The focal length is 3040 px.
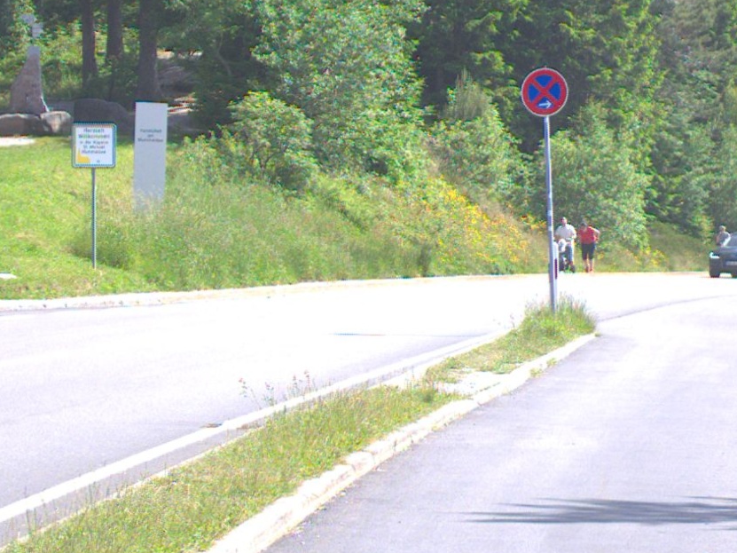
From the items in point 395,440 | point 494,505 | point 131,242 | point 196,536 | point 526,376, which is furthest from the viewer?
point 131,242

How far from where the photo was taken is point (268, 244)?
2573 inches

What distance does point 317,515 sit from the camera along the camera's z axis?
14.4m

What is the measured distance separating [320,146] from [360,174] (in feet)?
13.8

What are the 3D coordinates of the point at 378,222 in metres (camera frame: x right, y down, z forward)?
(0.25, -1.37, 76.83)

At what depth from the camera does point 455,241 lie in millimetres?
79651

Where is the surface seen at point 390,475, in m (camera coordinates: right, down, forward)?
(0.13, 1.13, 17.33)

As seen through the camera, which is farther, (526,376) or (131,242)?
(131,242)

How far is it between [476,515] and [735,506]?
1660 millimetres

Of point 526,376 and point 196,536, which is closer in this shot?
point 196,536

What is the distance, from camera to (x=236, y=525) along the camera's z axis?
43.3 feet

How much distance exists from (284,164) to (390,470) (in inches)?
2318

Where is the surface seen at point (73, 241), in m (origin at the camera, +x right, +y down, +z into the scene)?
(-5.69, -0.66, 58.71)

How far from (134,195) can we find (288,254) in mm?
4399

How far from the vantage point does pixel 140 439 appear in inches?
768

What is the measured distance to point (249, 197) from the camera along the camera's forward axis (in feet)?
227

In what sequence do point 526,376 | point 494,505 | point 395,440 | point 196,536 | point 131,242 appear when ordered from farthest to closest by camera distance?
point 131,242 → point 526,376 → point 395,440 → point 494,505 → point 196,536

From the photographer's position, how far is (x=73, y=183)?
66812mm

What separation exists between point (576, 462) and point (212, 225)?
4264cm

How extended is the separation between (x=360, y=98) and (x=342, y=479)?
209 ft

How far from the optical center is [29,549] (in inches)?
519

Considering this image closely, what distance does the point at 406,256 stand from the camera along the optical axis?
246 feet

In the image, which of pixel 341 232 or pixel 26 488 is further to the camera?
pixel 341 232
